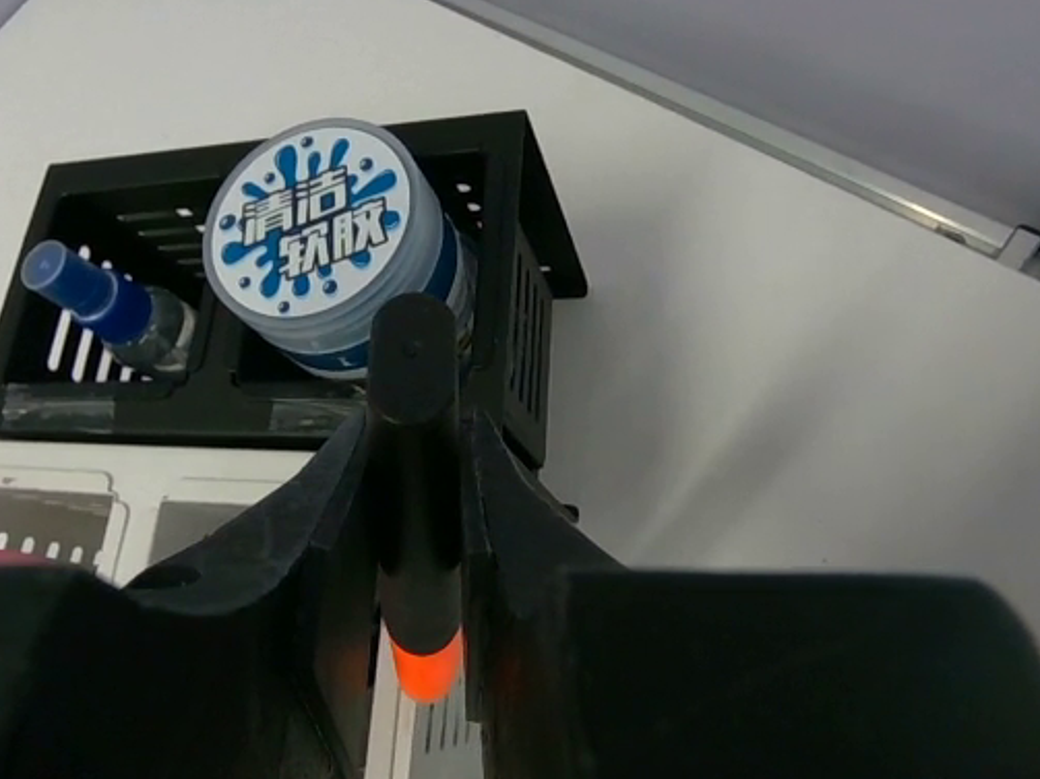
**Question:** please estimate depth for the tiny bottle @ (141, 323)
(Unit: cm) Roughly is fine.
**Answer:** About 28 cm from the camera.

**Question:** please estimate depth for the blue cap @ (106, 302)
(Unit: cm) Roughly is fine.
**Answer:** About 27 cm from the camera.

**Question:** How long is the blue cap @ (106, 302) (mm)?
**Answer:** About 44 mm, I think.

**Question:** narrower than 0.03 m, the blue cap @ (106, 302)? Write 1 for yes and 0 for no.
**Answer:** 1

